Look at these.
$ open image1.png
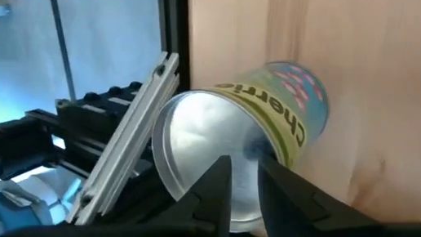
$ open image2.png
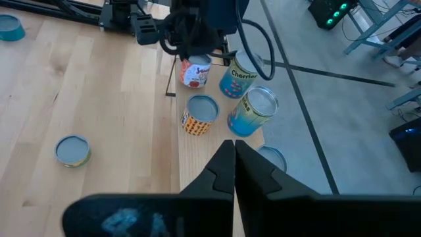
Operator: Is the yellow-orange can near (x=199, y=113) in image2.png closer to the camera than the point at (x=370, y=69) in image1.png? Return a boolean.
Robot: False
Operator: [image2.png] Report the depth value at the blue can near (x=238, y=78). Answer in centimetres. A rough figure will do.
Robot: 46
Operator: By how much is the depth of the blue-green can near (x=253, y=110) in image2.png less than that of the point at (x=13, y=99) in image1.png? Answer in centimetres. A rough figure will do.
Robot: 175
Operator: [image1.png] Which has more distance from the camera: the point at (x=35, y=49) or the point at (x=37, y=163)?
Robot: point at (x=35, y=49)
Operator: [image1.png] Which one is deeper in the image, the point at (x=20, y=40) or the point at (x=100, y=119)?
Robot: point at (x=20, y=40)
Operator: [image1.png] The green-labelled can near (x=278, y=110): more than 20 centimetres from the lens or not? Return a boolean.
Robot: False
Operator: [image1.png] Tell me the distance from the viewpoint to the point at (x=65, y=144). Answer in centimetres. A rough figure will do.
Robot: 36
